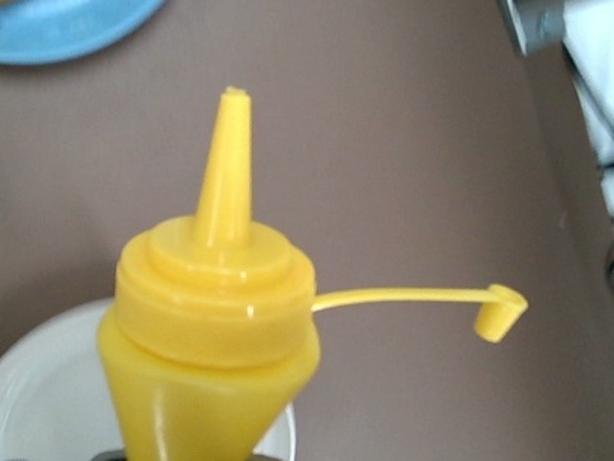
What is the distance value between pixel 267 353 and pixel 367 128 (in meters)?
0.300

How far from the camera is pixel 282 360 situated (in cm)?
10.3

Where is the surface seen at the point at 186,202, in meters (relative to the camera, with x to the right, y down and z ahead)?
(-0.072, -0.017, 0.341)

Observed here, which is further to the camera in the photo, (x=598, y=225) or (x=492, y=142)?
(x=598, y=225)

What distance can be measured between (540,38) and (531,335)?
0.709 ft

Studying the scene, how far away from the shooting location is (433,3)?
39.0 centimetres

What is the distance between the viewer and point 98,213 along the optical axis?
1.052 feet

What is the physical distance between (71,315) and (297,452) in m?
0.182

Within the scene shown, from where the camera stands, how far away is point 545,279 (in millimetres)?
459

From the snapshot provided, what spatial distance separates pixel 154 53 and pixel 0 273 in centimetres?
14.9

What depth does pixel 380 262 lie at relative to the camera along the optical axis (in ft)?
1.312

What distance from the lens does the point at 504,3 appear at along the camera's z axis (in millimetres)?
401

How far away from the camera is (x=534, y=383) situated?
46.9 cm

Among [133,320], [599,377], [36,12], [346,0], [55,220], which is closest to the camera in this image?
[133,320]

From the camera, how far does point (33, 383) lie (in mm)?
304

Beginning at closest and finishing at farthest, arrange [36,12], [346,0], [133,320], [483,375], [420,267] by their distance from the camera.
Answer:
[133,320]
[36,12]
[346,0]
[420,267]
[483,375]

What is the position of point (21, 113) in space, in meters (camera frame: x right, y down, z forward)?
(-0.153, -0.063, 0.298)

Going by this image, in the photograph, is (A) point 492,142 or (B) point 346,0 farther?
(A) point 492,142

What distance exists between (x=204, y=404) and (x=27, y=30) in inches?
10.31

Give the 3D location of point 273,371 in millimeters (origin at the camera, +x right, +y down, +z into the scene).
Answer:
(-6, 24, 101)

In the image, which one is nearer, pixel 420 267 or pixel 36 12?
pixel 36 12

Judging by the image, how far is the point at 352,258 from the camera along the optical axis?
391mm

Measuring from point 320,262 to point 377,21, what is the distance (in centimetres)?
15.9
